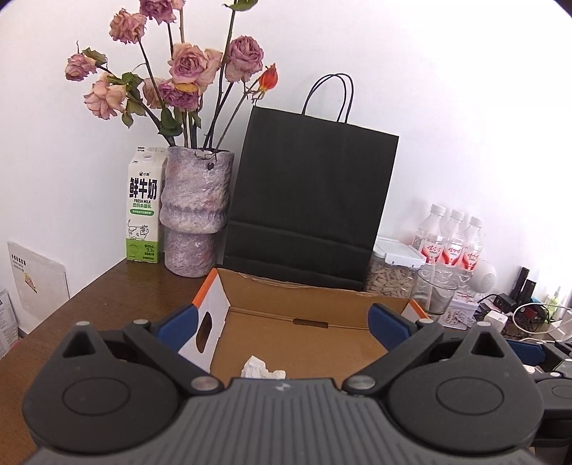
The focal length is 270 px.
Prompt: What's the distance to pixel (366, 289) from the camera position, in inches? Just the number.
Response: 18.8

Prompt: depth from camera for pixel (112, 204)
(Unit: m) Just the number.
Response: 0.562

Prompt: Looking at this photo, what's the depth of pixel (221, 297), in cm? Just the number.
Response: 38.3

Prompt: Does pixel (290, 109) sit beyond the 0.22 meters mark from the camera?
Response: yes

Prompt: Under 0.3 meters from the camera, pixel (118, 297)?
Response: no

